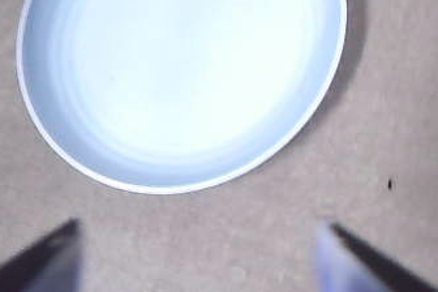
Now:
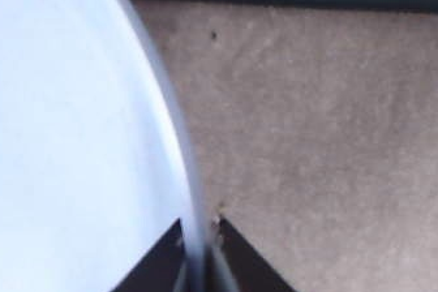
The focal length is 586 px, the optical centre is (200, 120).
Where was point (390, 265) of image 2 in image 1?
[389, 133]
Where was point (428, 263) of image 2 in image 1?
[420, 134]
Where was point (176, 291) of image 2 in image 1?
on the gripper
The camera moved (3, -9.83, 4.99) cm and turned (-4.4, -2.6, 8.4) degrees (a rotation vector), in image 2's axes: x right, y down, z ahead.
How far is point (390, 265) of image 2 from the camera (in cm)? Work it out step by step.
Match in image 1: (389, 133)
Lens distortion: small
With the camera's turn undone = (389, 133) rotated by (4.4, 2.6, -8.4) degrees = (416, 58)
Shift in y = 58 - 265 = -207 px
Pixels from centre = 58 - 120 = -62 px
Depth = (focal length × move down - pixels from centre × move ahead) / shift = (586 × (-9.83) - (-62) × 4.99) / (-207) = (-5760.38 - (-309.38)) / (-207) = -5451 / (-207) = 26.3 cm
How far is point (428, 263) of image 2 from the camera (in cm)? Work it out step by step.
Match in image 1: (420, 134)
Lens distortion: small
With the camera's turn undone = (420, 134) rotated by (4.4, 2.6, -8.4) degrees = (448, 54)
Shift in y = 54 - 263 = -209 px
Pixels from centre = 54 - 120 = -66 px
Depth = (focal length × move down - pixels from centre × move ahead) / shift = (586 × (-9.83) - (-66) × 4.99) / (-209) = (-5760.38 - (-329.34)) / (-209) = -5431.04 / (-209) = 26.0 cm
